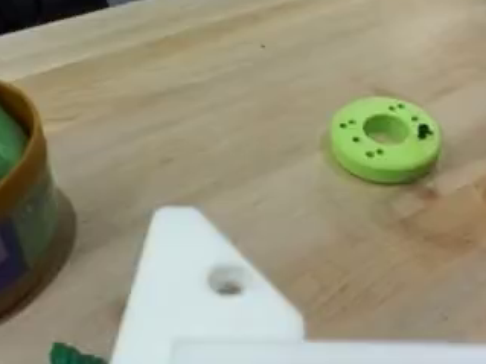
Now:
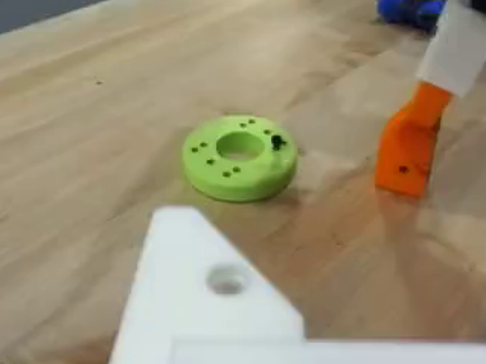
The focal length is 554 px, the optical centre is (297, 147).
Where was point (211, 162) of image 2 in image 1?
[356, 140]
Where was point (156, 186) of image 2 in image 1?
[303, 153]
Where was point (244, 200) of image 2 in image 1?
[382, 181]
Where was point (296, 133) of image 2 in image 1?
[443, 124]
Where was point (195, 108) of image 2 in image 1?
[348, 84]
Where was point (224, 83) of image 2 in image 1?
[379, 61]
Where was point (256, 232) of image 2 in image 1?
[389, 215]
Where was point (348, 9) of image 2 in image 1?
out of view
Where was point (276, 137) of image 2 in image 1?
[423, 126]
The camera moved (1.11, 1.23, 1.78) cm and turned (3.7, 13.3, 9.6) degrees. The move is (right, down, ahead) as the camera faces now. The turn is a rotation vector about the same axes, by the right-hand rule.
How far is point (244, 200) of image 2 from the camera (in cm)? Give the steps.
Match in image 1: (382, 181)
Lens distortion: small
Corrected for the turn = (382, 181) rotated by (-3.7, -13.3, -9.6) degrees = (261, 213)
Shift in x = 261 − 244 = 17 px
Pixels from centre = 261 − 297 = -36 px
Depth = (focal length × move right − pixels from centre × move ahead) ÷ shift = (554 × 1.11 − (-36) × 1.78) ÷ 17 = (614.94 − (-64.08)) ÷ 17 = 679.02 ÷ 17 = 39.9 cm
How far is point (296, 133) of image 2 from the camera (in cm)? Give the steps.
Match in image 1: (443, 124)
Lens distortion: small
Corrected for the turn = (443, 124) rotated by (-3.7, -13.3, -9.6) degrees = (309, 147)
Shift in y = 147 − 133 = 14 px
Pixels from centre = 147 − 147 = 0 px
Depth = (focal length × move down − pixels from centre × move ahead) ÷ shift = (554 × 1.23 − 0 × 1.78) ÷ 14 = (681.42 − 0) ÷ 14 = 681.42 ÷ 14 = 48.7 cm
